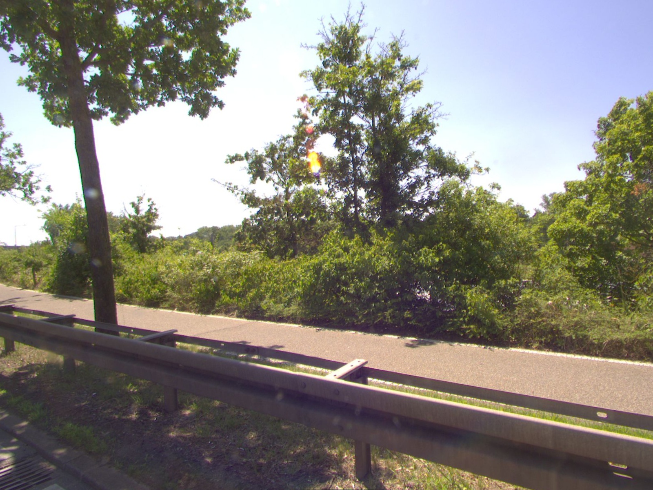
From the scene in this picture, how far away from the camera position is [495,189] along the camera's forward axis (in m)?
8.54

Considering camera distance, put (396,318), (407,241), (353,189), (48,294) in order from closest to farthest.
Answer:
(396,318) < (407,241) < (353,189) < (48,294)

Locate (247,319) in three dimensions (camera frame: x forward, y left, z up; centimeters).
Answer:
(794, 155, -141)

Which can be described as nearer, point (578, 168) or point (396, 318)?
point (396, 318)

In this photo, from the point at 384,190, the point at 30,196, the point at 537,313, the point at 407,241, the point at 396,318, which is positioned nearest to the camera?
the point at 537,313

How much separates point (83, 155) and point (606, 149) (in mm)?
8328

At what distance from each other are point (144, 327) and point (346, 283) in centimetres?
387

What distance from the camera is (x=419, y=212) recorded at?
8.78m

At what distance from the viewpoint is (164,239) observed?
2088 cm

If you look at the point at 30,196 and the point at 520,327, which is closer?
the point at 520,327

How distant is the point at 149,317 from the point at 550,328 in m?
7.58

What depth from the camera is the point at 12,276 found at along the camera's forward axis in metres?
18.9

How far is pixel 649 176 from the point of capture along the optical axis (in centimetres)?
678

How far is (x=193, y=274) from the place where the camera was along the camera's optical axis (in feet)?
32.7

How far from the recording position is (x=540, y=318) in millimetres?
5238

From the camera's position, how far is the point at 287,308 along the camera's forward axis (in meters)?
7.59

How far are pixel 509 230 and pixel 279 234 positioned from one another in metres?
10.7

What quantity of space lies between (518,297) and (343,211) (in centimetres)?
481

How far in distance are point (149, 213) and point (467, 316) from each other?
56.5 feet

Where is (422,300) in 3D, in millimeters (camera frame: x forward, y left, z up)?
(6623, -1601, -885)

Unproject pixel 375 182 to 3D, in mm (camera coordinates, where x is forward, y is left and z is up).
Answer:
(8902, -1105, 1341)

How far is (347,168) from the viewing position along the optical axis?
389 inches

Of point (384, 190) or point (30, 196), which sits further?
point (30, 196)
